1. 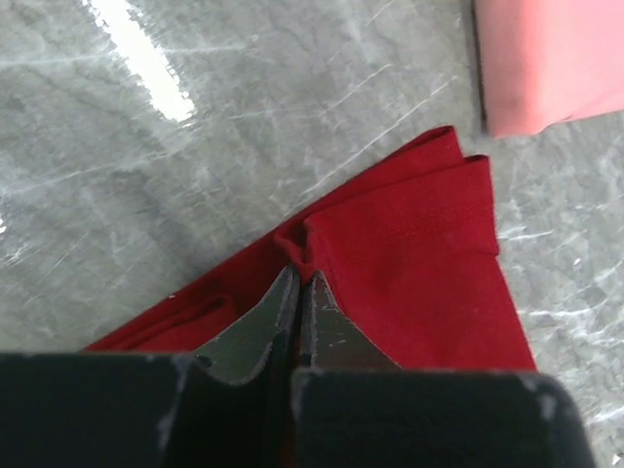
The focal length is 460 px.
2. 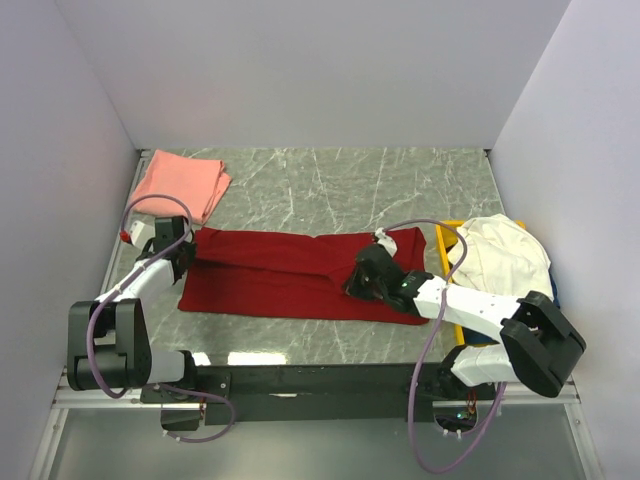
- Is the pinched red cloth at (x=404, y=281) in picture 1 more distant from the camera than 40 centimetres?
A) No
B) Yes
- A) No
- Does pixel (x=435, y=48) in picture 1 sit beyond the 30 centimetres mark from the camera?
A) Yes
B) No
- B) No
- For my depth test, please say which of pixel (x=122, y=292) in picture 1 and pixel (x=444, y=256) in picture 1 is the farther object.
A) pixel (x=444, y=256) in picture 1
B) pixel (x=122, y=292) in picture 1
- A) pixel (x=444, y=256) in picture 1
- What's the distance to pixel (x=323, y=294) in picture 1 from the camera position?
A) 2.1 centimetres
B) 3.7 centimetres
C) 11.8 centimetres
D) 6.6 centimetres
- C) 11.8 centimetres
